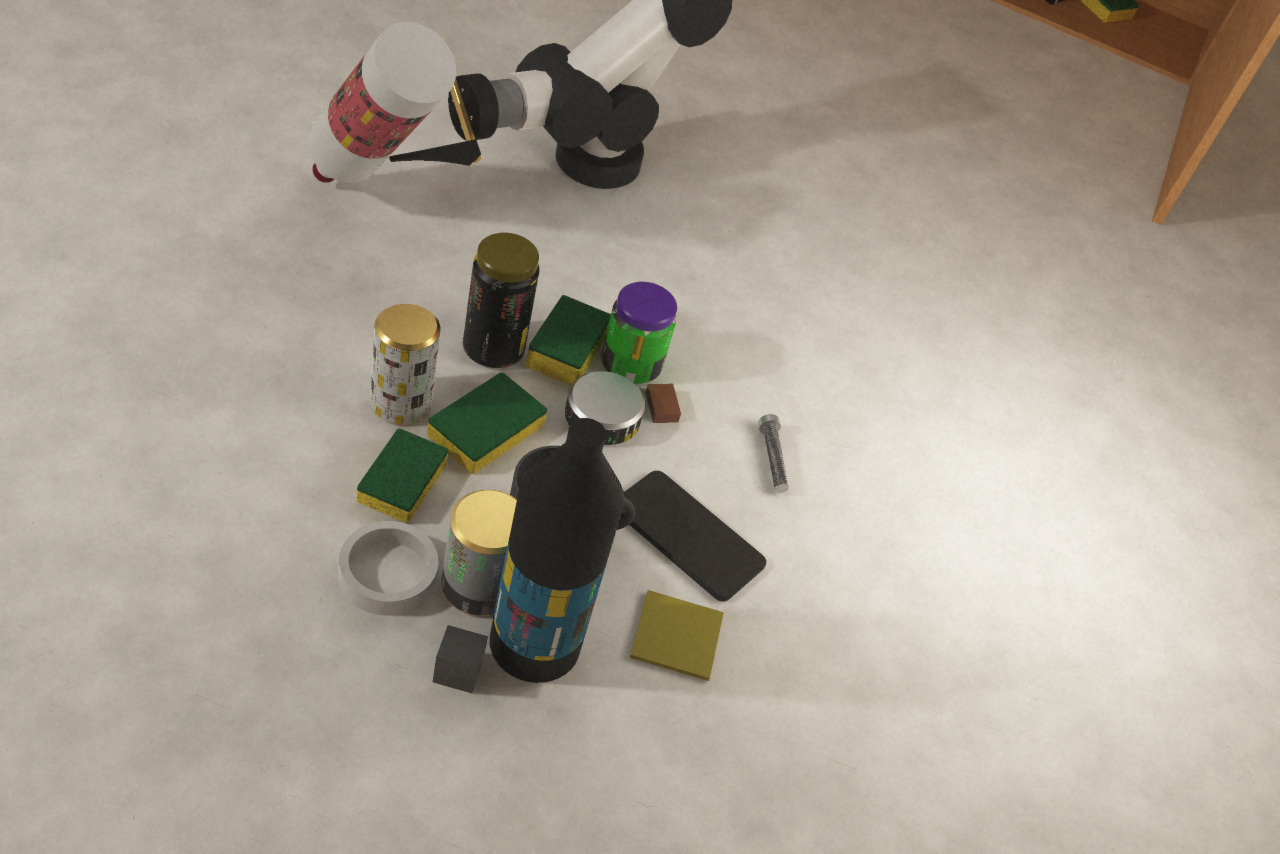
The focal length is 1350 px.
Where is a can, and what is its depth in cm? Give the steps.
Location: (607, 404)
Edges: (571, 387), (639, 424)
Size in pixels = sqrt((639 - 571)^2 + (424 - 387)^2) = 77 px
Actual size: about 8.5 cm
Distance from the camera = focal length * actual size / size in pixels = 1350 * 8.5 / 77 = 149.0 cm
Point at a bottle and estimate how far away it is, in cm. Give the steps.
Location: (556, 556)
Edges: (509, 536), (606, 563)
Size in pixels = sqrt((606 - 509)^2 + (563 - 536)^2) = 101 px
Actual size: about 8.5 cm
Distance from the camera = focal length * actual size / size in pixels = 1350 * 8.5 / 101 = 113.6 cm
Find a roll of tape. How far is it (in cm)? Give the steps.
Location: (387, 600)
Edges: (339, 568), (437, 568)
Size in pixels = 437 - 339 = 98 px
Actual size: about 9.2 cm
Distance from the camera = focal length * actual size / size in pixels = 1350 * 9.2 / 98 = 126.7 cm
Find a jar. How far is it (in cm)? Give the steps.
Location: (501, 300)
Edges: (492, 367), (510, 233)
Size in pixels = sqrt((510 - 492)^2 + (367 - 233)^2) = 135 px
Actual size: about 15.4 cm
Distance from the camera = focal length * actual size / size in pixels = 1350 * 15.4 / 135 = 154.0 cm
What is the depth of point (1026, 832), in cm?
126.1
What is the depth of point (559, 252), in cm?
166.6
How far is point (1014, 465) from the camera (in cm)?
157.4
